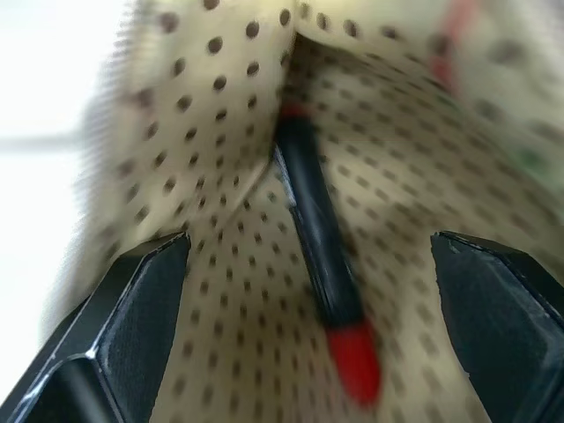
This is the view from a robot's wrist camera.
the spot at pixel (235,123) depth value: 10.1 cm
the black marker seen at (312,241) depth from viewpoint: 12.5 cm
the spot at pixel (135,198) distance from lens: 8.0 cm
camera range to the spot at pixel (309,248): 12.5 cm
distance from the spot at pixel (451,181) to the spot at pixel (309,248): 5.3 cm
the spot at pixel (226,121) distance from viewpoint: 9.7 cm
